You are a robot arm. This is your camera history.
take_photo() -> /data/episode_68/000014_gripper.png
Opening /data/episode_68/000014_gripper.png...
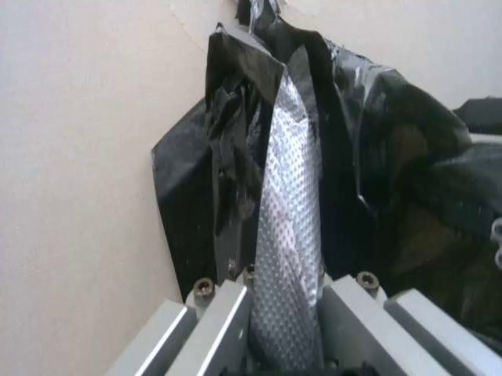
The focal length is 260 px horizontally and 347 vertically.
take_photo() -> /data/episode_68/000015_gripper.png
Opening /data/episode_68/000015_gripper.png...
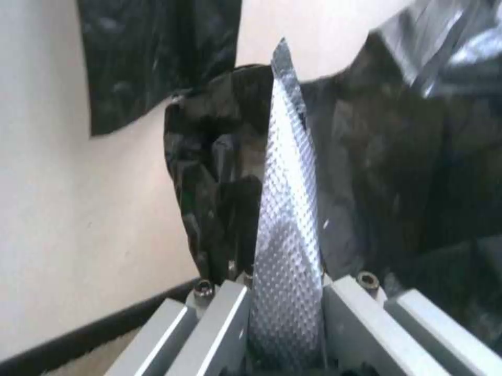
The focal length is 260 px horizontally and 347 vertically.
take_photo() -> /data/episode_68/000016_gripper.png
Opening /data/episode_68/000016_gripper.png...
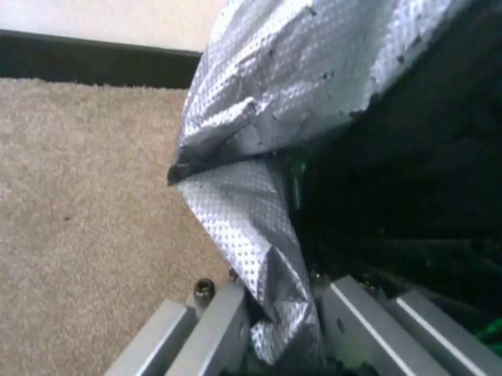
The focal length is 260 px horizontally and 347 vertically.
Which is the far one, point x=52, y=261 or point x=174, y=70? Point x=174, y=70.
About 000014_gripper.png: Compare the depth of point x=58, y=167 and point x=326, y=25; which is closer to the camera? Going with point x=58, y=167.
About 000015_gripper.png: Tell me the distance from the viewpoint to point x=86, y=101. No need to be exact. About 355 mm.
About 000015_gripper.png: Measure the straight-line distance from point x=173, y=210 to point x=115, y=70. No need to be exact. That's roughly 252 mm.
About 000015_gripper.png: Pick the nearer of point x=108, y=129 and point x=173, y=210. I'd say point x=108, y=129.
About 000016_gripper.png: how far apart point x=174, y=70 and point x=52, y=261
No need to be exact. My estimate is 283 mm.
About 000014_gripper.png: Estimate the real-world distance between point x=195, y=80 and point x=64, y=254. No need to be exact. 155 mm
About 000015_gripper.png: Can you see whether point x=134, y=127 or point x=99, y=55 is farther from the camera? Point x=134, y=127 is more distant.
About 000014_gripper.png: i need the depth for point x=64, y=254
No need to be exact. That's 205 mm.
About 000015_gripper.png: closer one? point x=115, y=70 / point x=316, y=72 point x=115, y=70
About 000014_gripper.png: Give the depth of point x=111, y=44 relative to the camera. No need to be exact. About 209 mm from the camera.
